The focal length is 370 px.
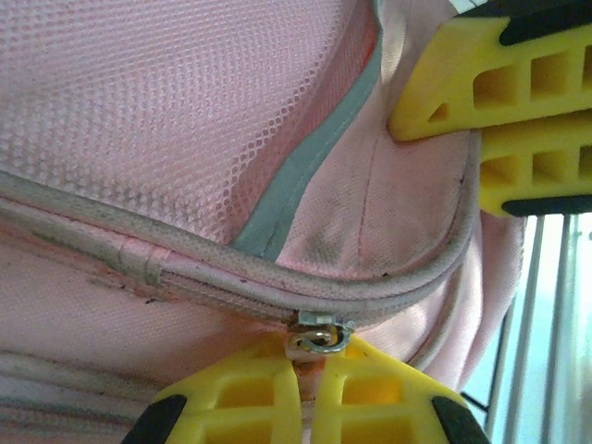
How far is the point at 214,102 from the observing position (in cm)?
8.2

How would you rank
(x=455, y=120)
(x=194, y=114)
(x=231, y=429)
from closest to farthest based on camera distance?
(x=231, y=429)
(x=194, y=114)
(x=455, y=120)

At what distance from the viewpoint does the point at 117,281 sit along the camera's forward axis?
0.074m

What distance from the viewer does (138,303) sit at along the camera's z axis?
7.7 cm

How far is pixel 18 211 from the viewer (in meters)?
0.062

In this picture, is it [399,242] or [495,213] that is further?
[495,213]

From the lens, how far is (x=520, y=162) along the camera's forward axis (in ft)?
0.340

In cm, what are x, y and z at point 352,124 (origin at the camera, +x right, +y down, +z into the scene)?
(1.7, -2.9, 10.5)

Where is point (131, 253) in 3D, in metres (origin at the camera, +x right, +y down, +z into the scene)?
(-0.030, 0.005, 0.066)

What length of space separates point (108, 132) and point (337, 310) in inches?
2.28

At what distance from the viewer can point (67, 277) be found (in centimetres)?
7.2

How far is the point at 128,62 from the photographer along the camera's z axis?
2.97 inches

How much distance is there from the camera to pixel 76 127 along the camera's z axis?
6.8 cm

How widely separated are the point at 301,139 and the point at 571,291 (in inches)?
12.30

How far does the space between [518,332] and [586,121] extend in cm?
20.5

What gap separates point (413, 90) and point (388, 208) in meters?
0.038

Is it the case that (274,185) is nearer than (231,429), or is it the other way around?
(231,429)

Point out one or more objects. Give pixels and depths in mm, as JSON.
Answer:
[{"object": "backpack", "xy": [185, 111], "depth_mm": 79}]
